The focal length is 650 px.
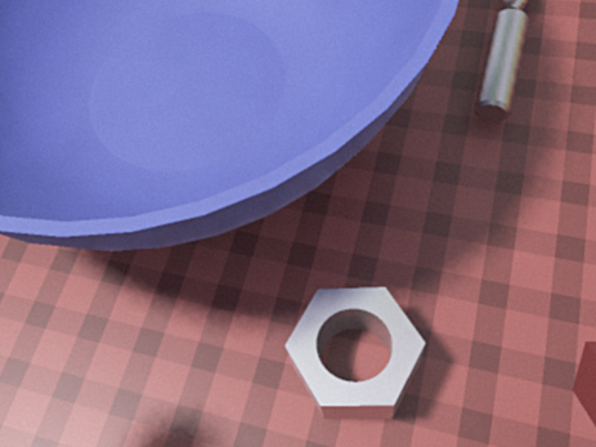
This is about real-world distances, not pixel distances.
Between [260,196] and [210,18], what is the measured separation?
0.11 m

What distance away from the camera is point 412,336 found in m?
0.14

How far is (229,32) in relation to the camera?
20.0cm

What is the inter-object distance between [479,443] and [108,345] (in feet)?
0.29

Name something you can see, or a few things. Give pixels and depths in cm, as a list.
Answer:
- bowl (135, 59): 19.9 cm
- nut (361, 316): 14.8 cm

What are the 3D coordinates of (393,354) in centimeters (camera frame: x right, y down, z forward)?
(2.0, 2.8, 13.9)

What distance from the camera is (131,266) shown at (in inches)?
6.69

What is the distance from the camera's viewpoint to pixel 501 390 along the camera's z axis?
0.483 feet

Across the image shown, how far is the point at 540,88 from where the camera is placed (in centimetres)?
18.4

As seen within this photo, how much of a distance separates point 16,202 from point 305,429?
0.09m

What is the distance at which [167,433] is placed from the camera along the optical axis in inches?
5.86

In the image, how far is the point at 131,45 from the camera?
0.662ft

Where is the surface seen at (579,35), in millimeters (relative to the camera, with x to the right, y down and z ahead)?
(80, -53, 191)

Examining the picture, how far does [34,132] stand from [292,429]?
0.358 feet

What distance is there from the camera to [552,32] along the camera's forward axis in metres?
0.19
